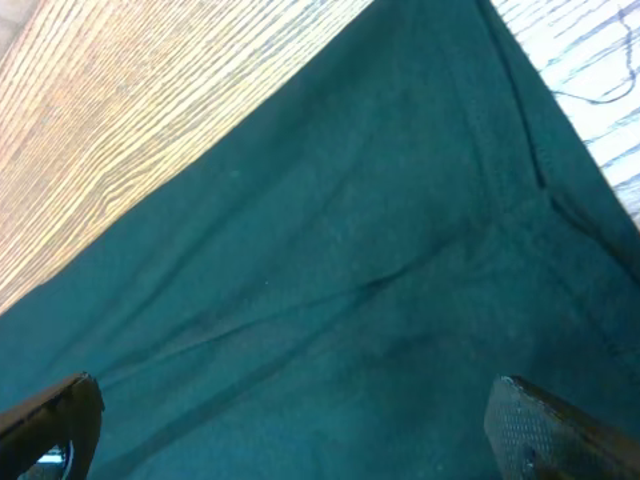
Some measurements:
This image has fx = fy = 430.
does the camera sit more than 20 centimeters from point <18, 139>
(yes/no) Yes.
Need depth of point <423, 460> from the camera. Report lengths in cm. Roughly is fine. 19
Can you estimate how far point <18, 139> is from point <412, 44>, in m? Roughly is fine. 0.32
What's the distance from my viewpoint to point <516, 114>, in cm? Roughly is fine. 17
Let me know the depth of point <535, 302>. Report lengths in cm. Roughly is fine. 17
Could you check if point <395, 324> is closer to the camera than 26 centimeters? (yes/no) Yes.
